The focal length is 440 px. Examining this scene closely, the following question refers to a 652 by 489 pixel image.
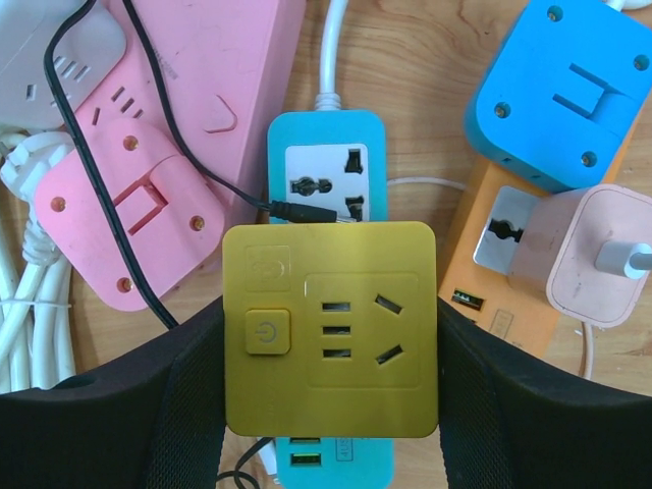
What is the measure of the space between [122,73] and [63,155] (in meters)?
0.04

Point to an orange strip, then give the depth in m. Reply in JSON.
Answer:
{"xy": [482, 290], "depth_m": 0.176}

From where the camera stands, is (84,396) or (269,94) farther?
(269,94)

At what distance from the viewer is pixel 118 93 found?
0.19 metres

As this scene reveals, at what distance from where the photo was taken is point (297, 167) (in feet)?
0.59

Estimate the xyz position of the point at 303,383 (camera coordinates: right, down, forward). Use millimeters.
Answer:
(-6, 37, 117)

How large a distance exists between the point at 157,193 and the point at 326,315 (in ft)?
0.31

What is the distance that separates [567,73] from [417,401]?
0.415 feet

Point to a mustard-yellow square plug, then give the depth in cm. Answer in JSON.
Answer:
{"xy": [329, 328], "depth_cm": 11.8}

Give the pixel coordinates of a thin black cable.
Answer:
[164, 97]

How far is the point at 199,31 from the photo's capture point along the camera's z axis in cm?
17.6

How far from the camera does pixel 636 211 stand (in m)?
0.13

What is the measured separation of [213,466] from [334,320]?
1.93 inches

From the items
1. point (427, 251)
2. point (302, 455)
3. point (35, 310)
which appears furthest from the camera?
point (35, 310)

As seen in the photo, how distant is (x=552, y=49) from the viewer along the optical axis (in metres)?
0.15

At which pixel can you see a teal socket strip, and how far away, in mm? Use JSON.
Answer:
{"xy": [325, 168], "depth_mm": 180}

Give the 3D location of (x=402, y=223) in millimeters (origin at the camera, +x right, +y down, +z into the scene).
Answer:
(20, -6, 117)

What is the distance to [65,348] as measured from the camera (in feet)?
0.67

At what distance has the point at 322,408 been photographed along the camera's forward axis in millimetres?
117

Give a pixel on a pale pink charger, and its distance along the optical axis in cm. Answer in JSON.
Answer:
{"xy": [590, 256], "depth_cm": 13.1}

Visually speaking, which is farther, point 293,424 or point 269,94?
point 269,94

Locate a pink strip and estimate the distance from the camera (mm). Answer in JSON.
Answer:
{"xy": [204, 92], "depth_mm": 177}

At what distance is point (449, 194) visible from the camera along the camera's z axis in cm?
21.0
